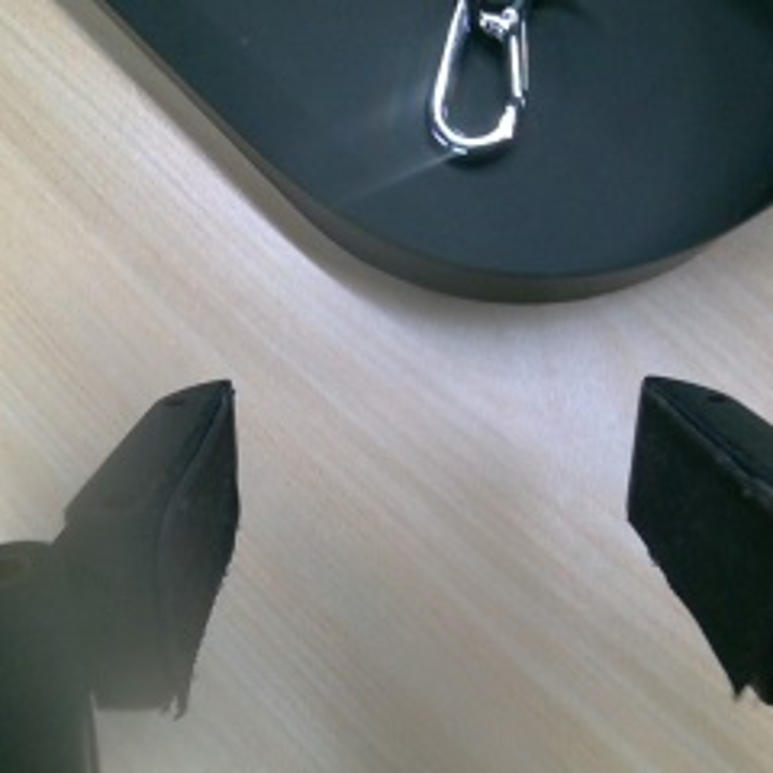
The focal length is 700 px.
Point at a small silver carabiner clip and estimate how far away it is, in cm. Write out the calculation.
Pixel: (455, 140)
Edge pixels: (437, 75), (527, 78)
Apparent size = sqrt((527 - 437)^2 + (78 - 75)^2) = 90 px
True size ≈ 2.2 cm
Depth = focal length * true size / apparent size = 700 * 2.2 / 90 = 17.1 cm
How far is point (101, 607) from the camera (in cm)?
6.8
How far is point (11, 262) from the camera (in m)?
0.18
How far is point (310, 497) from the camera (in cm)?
16.6
